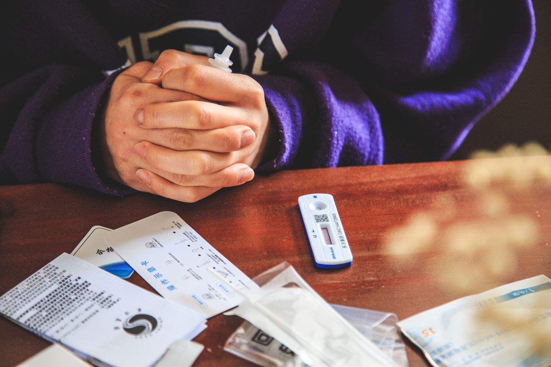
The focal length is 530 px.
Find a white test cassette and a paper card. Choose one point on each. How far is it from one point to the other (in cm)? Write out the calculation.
White test cassette: at (324, 231), depth ≈ 42.6 cm
Paper card: at (179, 263), depth ≈ 38.9 cm
Difference in the image plane ≈ 11.3 cm
Depth difference = 42.6 − 38.9 = 3.7 cm
Distance = √(difference in the image plane² + depth difference²) = √(11.3² + 3.7²) = 11.9 cm
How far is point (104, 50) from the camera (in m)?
0.547
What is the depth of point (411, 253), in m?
0.413
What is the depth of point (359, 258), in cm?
40.5
